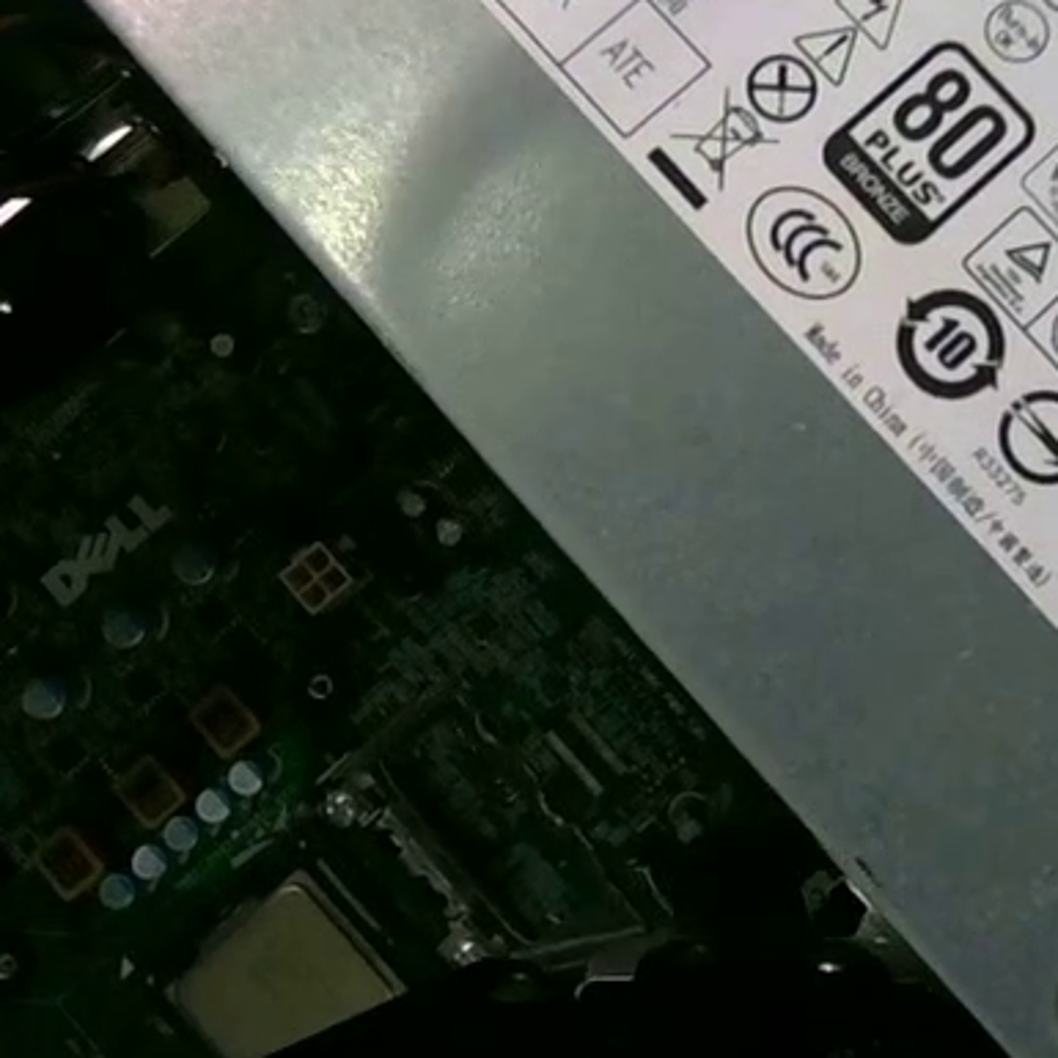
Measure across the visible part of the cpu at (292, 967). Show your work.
True size ≈ 3.3 cm
Edge pixels: (195, 1027), (357, 928)
Apparent size = sqrt((357 - 195)^2 + (1027 - 928)^2) = 190 px
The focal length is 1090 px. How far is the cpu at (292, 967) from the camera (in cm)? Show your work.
Depth = focal length * true size / apparent size = 1090 * 3.3 / 190 = 18.9 cm
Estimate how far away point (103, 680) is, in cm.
20.2
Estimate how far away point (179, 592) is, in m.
0.204
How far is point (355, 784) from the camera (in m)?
0.201
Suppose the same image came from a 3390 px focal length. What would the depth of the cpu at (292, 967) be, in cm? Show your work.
Depth = focal length * true size / apparent size = 3390 * 3.3 / 190 = 58.9 cm
